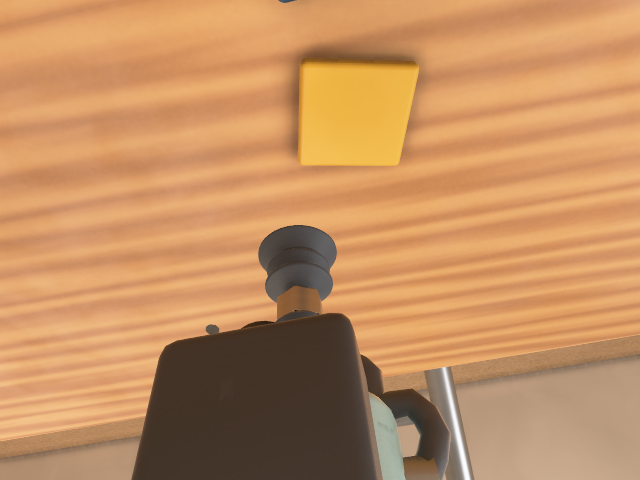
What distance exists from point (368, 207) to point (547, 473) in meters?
1.874

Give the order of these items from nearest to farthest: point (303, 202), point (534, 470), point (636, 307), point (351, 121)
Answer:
point (351, 121) → point (303, 202) → point (636, 307) → point (534, 470)

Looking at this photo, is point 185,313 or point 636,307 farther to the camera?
point 636,307

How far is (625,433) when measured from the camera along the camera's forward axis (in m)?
1.647

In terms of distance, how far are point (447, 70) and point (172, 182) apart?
0.112 meters

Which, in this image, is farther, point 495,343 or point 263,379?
point 495,343

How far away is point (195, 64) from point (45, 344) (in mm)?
192

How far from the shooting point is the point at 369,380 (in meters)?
0.097

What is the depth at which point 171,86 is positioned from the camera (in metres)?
0.145

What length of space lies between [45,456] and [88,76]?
8.332 ft

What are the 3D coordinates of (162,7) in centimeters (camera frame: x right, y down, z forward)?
(-4.7, -7.0, 12.8)

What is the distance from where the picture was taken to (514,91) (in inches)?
6.12

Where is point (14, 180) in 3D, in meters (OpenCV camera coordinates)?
(-0.119, -0.023, 0.166)

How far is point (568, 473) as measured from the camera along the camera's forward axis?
1.592 m

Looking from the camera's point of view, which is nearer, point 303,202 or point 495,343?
point 303,202

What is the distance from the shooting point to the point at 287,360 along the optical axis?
0.061m

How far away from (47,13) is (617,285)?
29.2 centimetres

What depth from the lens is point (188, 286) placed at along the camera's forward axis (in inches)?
8.49

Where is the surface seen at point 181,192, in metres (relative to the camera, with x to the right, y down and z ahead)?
(-0.057, -0.020, 0.175)

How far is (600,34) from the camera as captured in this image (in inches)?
5.65

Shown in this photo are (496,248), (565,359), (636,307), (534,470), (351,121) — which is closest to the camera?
(351,121)

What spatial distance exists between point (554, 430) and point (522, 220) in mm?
1888

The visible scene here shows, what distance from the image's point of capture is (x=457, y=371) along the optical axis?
1832 mm
